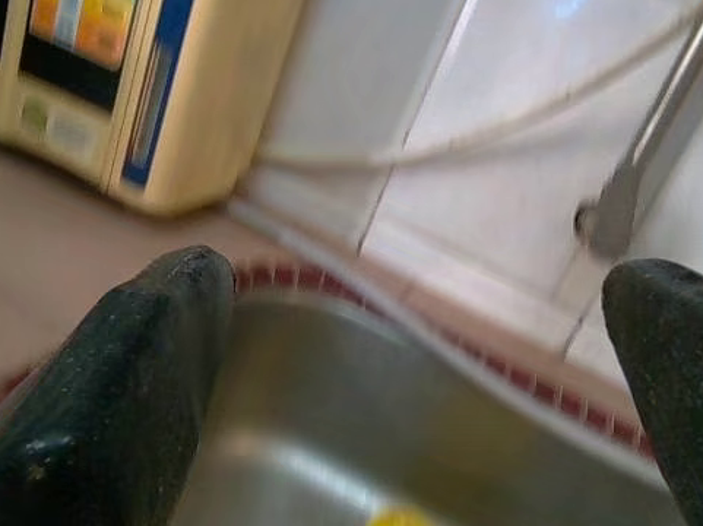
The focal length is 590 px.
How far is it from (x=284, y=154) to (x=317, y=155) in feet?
0.099

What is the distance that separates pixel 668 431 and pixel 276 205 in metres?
0.459

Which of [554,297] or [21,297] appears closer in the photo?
[21,297]

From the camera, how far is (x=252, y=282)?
0.394m

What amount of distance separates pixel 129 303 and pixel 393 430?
15.08 inches

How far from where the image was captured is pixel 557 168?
17.41 inches

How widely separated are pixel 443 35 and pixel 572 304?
0.239 metres

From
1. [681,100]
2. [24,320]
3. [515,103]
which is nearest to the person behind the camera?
[24,320]

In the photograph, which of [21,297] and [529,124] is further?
[529,124]

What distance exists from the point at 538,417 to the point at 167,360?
1.206ft

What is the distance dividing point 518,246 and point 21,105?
1.214ft

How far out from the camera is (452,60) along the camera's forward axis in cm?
44.9

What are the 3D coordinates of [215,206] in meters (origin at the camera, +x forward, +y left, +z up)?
(0.463, 0.109, 0.046)

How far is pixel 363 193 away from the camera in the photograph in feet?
1.615

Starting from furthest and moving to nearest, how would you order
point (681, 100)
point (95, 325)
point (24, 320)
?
point (681, 100) → point (24, 320) → point (95, 325)

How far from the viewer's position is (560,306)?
1.533ft

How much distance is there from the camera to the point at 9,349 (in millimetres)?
249

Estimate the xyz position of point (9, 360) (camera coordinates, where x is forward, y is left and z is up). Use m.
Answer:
(0.244, 0.142, -0.040)

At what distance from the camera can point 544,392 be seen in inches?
16.02

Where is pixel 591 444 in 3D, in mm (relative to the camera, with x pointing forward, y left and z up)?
(387, -160, -121)

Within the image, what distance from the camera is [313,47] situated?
0.477 m

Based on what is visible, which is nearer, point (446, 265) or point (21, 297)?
point (21, 297)

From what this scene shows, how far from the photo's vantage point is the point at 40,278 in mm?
300
